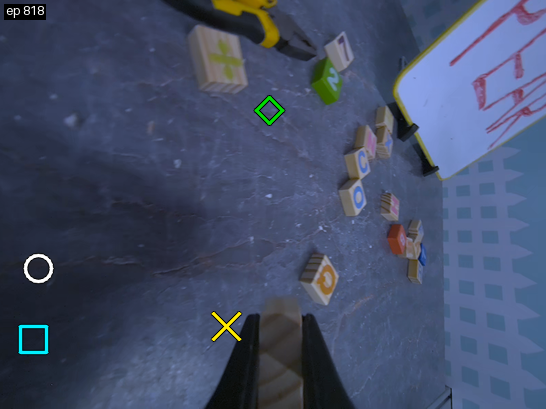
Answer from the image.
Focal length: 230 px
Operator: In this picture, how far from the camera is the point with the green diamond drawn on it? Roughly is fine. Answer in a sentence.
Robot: That's 18 cm.
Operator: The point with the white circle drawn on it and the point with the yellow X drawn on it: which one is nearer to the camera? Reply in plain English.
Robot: Should be the point with the white circle drawn on it.
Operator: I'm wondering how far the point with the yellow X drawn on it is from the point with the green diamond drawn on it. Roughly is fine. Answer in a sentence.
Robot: My estimate is 15 cm.
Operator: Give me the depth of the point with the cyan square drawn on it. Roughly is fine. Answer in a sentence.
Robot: It's about 9 cm away.
